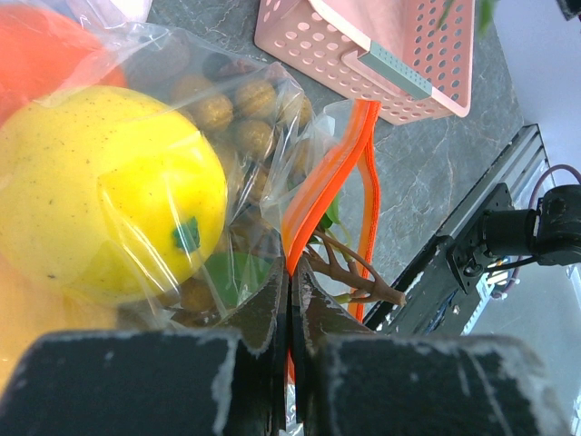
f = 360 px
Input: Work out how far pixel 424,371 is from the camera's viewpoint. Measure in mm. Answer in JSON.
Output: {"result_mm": 31}
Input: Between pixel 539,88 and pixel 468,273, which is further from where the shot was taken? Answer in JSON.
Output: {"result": "pixel 539,88"}
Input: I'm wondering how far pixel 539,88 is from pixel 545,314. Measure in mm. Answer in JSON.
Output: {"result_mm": 407}
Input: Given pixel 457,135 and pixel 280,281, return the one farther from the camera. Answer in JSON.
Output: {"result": "pixel 457,135"}
